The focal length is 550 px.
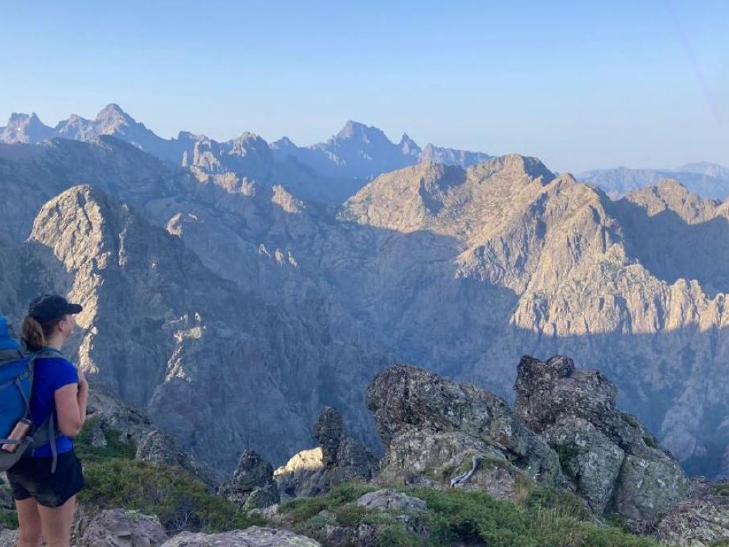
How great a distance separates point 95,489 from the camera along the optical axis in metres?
17.7

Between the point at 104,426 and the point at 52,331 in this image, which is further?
the point at 104,426

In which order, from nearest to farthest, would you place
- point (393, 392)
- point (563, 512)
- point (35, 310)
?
1. point (35, 310)
2. point (563, 512)
3. point (393, 392)

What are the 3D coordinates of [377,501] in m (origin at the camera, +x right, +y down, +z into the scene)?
(0.39, 6.13, 14.83)

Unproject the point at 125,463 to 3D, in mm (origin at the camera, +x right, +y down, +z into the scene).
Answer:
(-8245, 6610, 19957)

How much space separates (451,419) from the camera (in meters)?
30.4

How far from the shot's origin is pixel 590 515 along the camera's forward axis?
1845cm

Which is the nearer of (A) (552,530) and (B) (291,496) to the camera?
(A) (552,530)

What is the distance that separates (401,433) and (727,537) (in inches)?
686

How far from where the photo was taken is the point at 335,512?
1372 centimetres

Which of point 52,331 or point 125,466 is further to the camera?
point 125,466

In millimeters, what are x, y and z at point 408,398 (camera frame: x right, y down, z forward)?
(2668, 7406, 32445)

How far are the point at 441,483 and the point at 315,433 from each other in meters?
28.3

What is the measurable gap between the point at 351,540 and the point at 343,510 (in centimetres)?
139

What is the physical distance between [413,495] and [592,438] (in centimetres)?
1752

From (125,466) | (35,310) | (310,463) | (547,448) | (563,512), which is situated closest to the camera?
(35,310)

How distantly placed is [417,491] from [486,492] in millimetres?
2641

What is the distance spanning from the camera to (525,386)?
38.4 metres

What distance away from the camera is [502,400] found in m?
31.0

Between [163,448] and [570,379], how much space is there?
30.7 m

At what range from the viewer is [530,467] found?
2585 cm

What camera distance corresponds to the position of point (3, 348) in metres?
7.91

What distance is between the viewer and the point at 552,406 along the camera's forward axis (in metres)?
33.8
